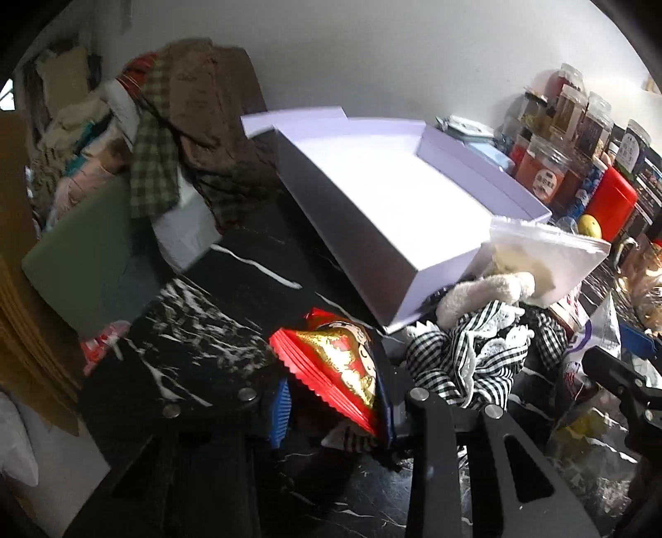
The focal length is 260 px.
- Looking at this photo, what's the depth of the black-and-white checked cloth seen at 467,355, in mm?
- 93 millimeters
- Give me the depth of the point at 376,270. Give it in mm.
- 145 millimeters
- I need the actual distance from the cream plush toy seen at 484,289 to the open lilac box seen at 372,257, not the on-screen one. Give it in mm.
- 66 millimeters
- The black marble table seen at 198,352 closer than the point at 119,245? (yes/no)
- yes
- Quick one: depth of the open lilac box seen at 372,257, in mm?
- 145 millimeters
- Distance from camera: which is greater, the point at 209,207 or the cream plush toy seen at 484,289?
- the point at 209,207
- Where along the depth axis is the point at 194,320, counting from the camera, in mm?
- 152 millimeters
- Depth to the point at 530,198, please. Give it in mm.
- 204 millimeters
